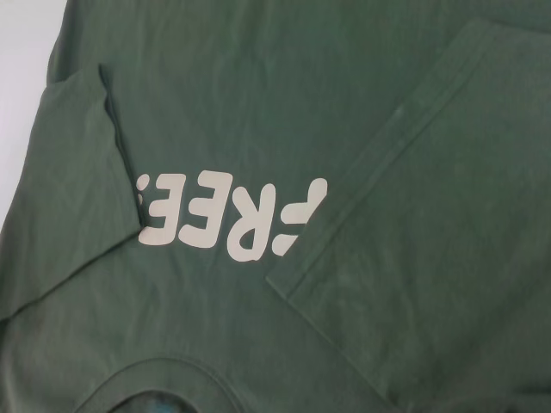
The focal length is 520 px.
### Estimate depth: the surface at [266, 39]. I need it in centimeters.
About 37.9 cm.

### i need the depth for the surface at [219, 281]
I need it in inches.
Looks like 13.1 in.

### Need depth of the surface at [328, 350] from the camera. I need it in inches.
11.0 in.

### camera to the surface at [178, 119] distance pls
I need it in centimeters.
Somewhere near 40.5 cm.

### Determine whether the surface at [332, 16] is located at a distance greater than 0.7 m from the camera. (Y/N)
N

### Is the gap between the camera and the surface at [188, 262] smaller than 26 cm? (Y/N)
N

